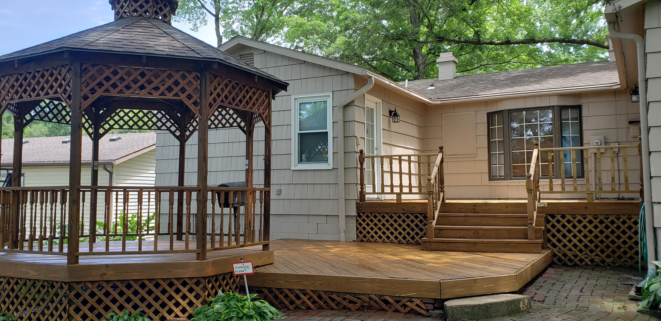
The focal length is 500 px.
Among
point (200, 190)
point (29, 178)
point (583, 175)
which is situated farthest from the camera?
point (29, 178)

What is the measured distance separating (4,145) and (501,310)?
2276 cm

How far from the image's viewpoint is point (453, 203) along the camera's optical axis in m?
8.56

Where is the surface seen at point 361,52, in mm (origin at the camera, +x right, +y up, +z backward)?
(1188, 4161, -19293)

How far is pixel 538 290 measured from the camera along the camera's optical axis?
598 centimetres

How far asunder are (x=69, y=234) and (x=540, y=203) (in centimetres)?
656

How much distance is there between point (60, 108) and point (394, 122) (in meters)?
5.86

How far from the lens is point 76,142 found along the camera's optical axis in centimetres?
505

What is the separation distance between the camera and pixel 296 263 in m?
6.40

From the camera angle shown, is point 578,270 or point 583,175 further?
point 583,175

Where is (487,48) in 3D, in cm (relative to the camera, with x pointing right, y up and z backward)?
(645, 463, -2085)

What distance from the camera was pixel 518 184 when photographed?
1021 cm

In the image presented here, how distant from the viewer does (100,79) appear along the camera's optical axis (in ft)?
16.7

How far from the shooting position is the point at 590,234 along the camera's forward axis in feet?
25.3

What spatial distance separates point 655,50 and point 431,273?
10.9 ft

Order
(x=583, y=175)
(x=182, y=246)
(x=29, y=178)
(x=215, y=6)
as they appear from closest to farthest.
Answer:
(x=182, y=246)
(x=583, y=175)
(x=29, y=178)
(x=215, y=6)

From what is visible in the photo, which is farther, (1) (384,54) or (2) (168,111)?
(1) (384,54)

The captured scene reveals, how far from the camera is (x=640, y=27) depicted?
598cm

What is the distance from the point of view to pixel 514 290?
5.30 m

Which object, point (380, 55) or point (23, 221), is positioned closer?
point (23, 221)

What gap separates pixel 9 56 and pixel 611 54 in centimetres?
1188

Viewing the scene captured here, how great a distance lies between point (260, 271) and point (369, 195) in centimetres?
379

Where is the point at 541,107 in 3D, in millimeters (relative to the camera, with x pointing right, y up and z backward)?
(4208, 1053, -10132)
